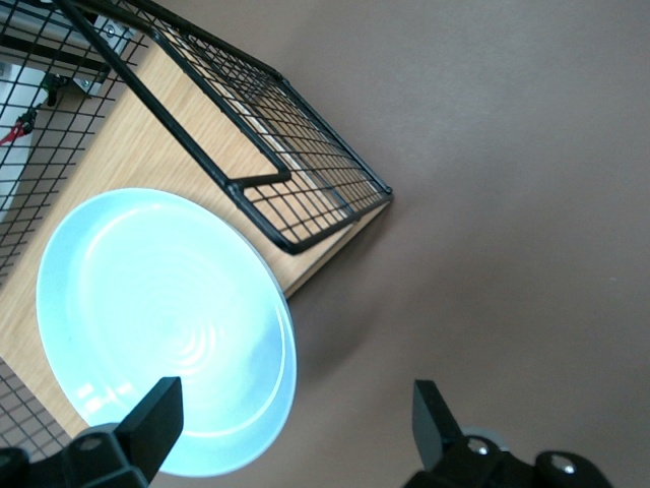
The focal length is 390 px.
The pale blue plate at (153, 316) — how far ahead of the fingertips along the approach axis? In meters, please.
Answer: Roughly 0.089 m ahead of the tips.
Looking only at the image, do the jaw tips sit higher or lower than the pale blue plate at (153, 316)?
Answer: The jaw tips are lower in the image.
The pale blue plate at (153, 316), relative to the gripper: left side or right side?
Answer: Hmm, left.
